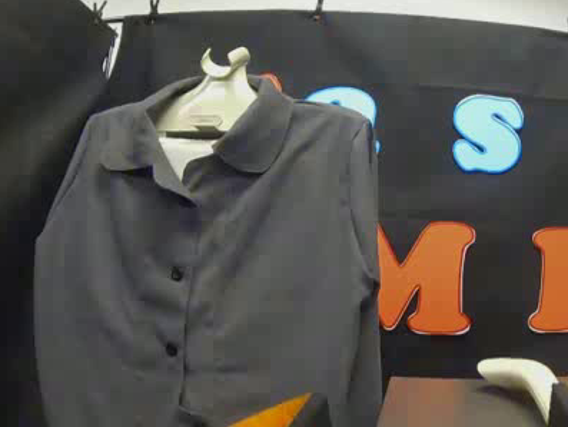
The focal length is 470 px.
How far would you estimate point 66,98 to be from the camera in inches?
52.63

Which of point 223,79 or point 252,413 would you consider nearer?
point 252,413

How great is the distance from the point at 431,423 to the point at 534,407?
154 millimetres

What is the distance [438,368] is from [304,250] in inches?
30.45

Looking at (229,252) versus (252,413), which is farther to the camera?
(229,252)

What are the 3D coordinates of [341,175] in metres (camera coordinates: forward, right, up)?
(0.540, 0.065, 0.050)

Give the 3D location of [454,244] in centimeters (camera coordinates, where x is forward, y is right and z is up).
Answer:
(112.3, 42.5, -9.1)

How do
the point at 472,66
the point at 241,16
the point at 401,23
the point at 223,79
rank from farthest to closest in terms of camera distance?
1. the point at 241,16
2. the point at 401,23
3. the point at 472,66
4. the point at 223,79

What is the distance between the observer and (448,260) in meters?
1.12

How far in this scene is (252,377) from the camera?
481 mm

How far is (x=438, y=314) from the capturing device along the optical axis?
1096mm

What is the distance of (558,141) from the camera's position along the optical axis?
1.14 m

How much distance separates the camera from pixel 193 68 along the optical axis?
4.800 feet

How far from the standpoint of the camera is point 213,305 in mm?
512

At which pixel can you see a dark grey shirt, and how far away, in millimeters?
(209, 287), 520 millimeters

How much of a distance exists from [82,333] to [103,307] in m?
0.05

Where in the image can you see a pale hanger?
[212,93]

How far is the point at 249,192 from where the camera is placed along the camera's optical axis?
548 mm

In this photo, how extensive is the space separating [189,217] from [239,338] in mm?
169
